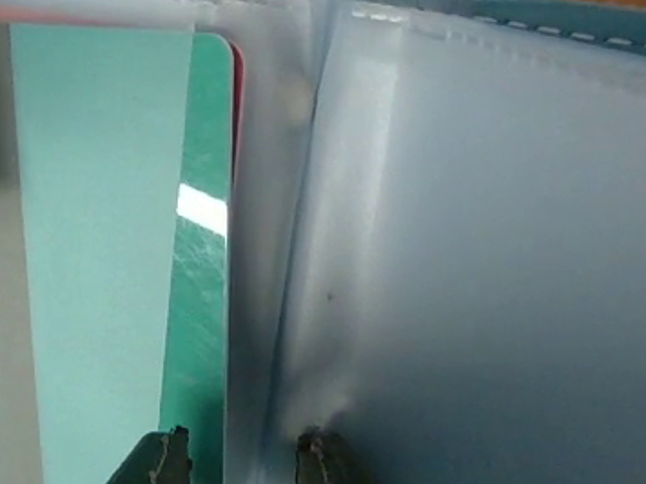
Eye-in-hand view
the spot at (282, 479) depth:
10 centimetres
real distance the spot at (117, 87) to the spot at (429, 265):
4 centimetres
distance camera to the spot at (117, 87):
9 centimetres
the spot at (9, 140) observed depth:
10 centimetres
depth to the spot at (363, 392):
9 centimetres
estimated 3D distance, the spot at (363, 392) to the spot at (501, 290):
2 centimetres
distance between the spot at (9, 140) and the spot at (282, 479):
6 centimetres
the spot at (429, 265) distance to camera:
8 centimetres
